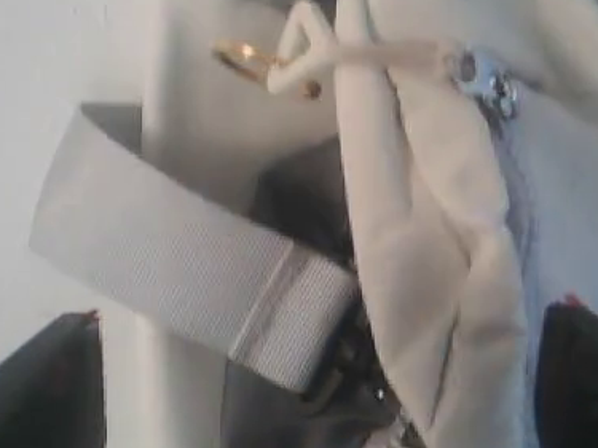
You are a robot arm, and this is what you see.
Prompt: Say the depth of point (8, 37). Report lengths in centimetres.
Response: around 24.0 cm

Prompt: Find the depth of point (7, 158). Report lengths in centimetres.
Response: around 24.6 cm

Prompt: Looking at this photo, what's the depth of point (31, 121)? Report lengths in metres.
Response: around 0.246 m

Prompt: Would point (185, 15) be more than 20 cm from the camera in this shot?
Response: yep

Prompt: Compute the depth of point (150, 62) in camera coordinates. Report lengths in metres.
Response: around 0.249 m

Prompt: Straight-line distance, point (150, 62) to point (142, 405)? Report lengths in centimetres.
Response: around 10.8 cm

